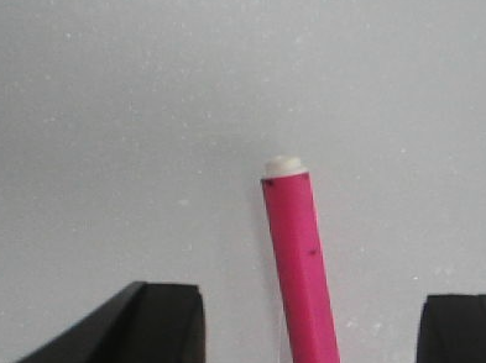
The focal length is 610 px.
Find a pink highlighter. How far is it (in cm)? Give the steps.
Position in the image: (286, 182)
Edge pixels: (289, 341), (334, 333)
Size in pixels = √((334 − 289)² + (341 − 333)²) = 46 px
True size ≈ 1.5 cm
Distance from the camera = focal length × true size ÷ size in pixels = 610 × 1.5 ÷ 46 = 19.9 cm
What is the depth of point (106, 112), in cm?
19.6
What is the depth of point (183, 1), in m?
0.196
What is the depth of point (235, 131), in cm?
20.0
